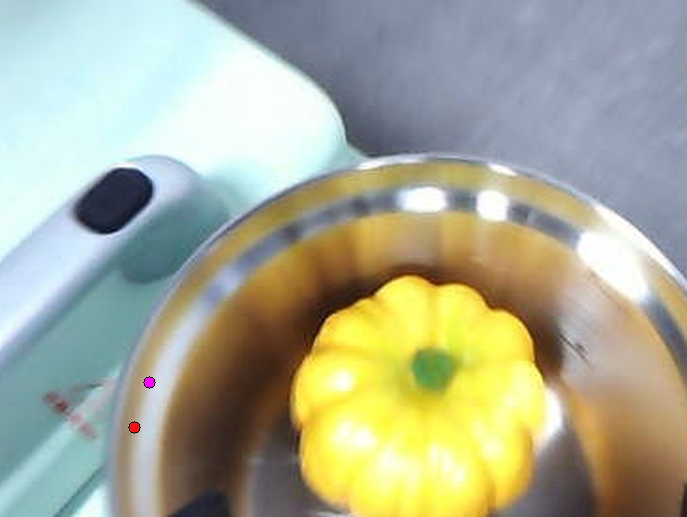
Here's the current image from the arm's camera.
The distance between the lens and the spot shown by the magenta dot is 21.9 centimeters.
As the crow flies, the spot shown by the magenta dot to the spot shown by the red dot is 1.2 centimeters.
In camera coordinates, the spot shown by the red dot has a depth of 21.4 centimeters.
